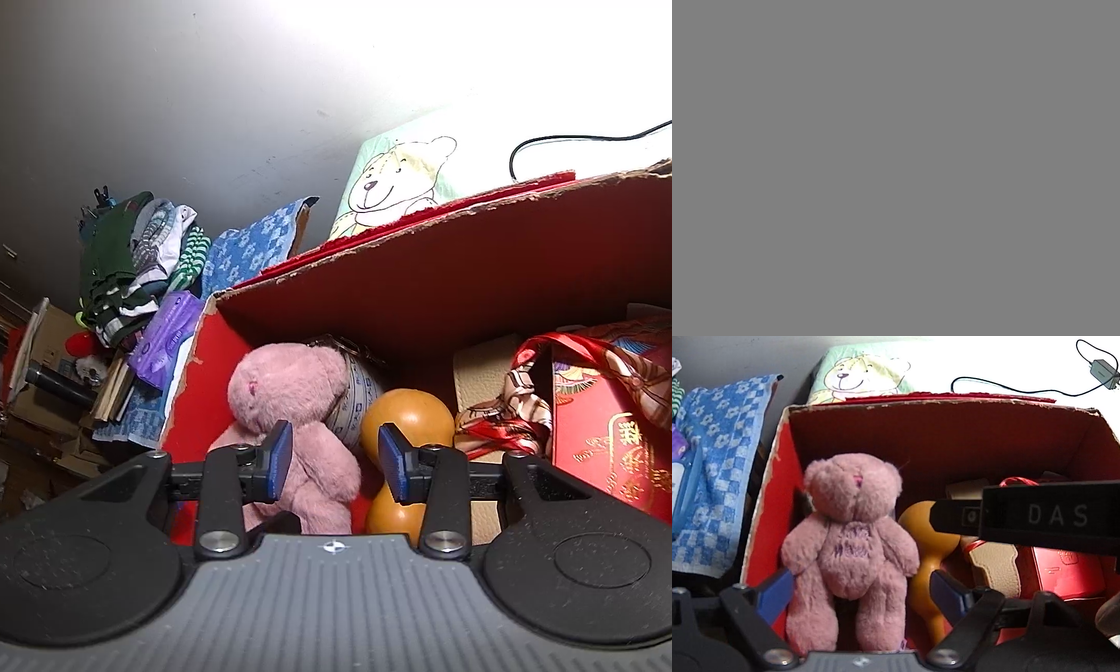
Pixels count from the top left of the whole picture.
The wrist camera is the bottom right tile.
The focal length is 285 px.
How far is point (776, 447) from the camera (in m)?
0.20
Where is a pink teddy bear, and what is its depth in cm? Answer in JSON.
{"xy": [851, 541], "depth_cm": 19.3}
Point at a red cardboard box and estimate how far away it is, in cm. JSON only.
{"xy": [775, 495], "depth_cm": 19.3}
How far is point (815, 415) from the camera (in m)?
0.22
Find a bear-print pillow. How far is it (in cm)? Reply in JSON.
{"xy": [866, 373], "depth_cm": 46.4}
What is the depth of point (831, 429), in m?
0.23
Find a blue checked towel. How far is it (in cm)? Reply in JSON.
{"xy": [717, 464], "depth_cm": 39.7}
